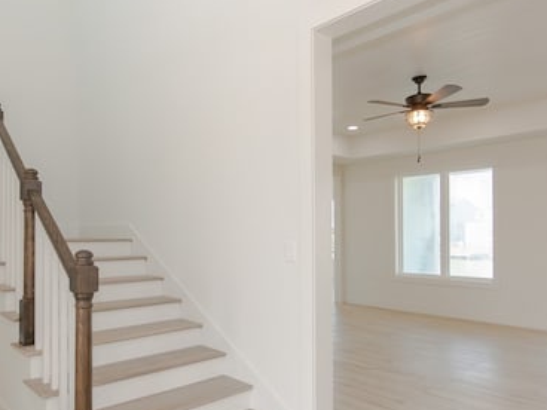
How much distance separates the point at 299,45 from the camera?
8.84ft

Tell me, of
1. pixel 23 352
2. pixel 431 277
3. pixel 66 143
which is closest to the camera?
pixel 23 352

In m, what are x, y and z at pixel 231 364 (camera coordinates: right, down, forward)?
(-0.30, 1.09, 2.97)

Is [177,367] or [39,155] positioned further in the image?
[39,155]

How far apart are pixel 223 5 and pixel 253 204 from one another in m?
1.46

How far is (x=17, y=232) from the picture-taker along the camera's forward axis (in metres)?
2.75

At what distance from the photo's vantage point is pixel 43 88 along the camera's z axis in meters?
4.81

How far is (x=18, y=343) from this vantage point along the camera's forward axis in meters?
2.57

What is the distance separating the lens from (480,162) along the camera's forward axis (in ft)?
23.2

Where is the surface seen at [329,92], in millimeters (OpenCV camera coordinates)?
(300, -634, 2685)

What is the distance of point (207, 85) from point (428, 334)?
4424 millimetres

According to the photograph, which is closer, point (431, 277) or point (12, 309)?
point (12, 309)

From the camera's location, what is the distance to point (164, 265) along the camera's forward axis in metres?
3.63

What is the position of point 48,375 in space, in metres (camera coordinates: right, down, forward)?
(-1.25, 0.94, 2.28)

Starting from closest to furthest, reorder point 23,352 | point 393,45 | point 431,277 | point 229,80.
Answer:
point 23,352 < point 229,80 < point 393,45 < point 431,277

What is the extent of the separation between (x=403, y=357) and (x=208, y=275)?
2667 millimetres

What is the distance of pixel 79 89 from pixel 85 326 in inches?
153

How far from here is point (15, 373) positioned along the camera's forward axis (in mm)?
2607

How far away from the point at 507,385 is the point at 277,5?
360 centimetres

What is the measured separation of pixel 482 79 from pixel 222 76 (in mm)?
3291

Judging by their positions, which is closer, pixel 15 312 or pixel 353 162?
pixel 15 312

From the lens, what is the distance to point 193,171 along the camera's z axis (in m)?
3.44

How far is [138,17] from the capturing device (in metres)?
4.13
